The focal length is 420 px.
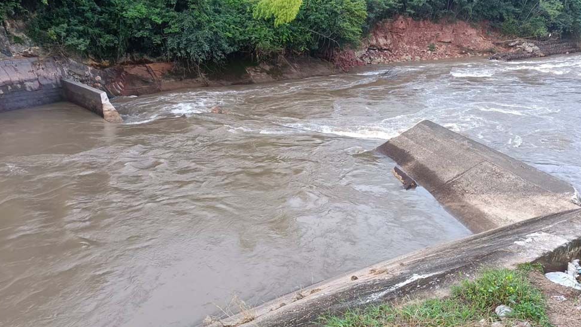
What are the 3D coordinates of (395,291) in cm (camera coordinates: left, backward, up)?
(-93, -368, -114)

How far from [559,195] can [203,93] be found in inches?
523

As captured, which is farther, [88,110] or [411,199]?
[88,110]

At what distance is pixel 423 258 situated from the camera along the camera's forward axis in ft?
15.6

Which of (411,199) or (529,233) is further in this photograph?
(411,199)

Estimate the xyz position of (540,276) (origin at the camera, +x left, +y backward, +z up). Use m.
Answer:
(-2.24, -3.69, -1.01)

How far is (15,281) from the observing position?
17.2 ft

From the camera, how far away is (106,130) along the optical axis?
11573 millimetres

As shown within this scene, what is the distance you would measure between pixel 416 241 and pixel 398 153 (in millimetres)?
3459

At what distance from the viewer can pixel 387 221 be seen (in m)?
6.65

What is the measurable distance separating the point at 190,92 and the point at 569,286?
15223mm

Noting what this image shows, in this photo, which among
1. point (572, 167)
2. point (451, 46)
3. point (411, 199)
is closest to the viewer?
point (411, 199)

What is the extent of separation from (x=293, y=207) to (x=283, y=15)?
1289 centimetres

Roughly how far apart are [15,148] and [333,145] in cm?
757

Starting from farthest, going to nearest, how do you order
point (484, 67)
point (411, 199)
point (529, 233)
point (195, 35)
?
point (484, 67)
point (195, 35)
point (411, 199)
point (529, 233)

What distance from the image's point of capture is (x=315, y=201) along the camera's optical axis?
24.2 feet

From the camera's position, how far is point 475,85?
17587 millimetres

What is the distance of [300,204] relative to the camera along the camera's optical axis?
7.29 meters

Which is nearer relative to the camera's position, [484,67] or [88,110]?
[88,110]

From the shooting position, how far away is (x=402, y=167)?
8.74m

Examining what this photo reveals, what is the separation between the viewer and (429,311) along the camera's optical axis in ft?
10.5

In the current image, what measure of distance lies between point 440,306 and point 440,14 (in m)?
29.7

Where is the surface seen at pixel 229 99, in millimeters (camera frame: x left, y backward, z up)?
(2290, -15719, 2419)
